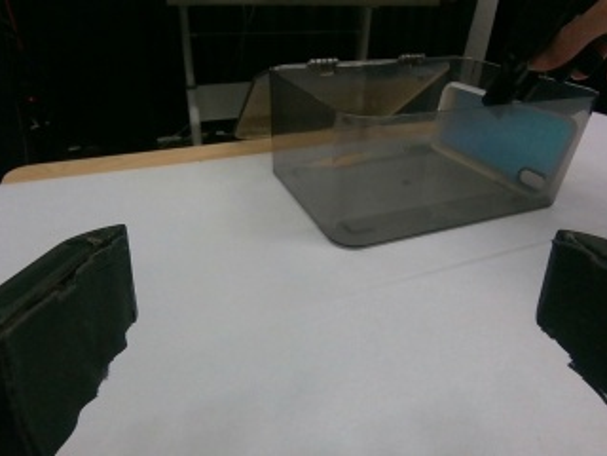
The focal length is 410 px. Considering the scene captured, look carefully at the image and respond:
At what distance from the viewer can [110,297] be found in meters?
0.082

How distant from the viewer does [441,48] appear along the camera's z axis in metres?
2.014

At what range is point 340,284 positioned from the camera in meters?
0.267

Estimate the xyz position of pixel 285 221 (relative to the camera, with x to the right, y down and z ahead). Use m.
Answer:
(-0.015, -0.005, 0.332)

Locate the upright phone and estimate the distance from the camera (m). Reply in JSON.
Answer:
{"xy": [505, 143], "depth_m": 0.303}

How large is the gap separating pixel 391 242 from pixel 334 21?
1727 mm

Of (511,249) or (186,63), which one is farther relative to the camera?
(186,63)

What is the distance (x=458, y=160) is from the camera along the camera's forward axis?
29.3cm

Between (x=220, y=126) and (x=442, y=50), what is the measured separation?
3.789ft

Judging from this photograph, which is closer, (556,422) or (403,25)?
(556,422)

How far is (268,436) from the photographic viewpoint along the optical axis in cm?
17.7

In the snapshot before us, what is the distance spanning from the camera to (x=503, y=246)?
0.313m

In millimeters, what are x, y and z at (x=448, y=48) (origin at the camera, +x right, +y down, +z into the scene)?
(712, -882, 2021)

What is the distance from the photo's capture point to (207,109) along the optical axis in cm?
171.1

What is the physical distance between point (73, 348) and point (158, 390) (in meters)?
0.140

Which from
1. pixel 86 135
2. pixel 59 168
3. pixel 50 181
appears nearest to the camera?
pixel 50 181

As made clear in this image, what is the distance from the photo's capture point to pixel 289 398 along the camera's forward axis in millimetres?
194

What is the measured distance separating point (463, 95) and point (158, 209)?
320mm
